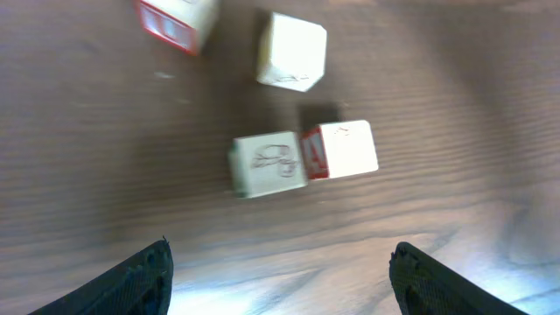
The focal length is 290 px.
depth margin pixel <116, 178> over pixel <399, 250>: 2 inches
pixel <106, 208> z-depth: 6 inches
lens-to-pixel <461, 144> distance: 9 inches
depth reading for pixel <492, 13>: 10 inches
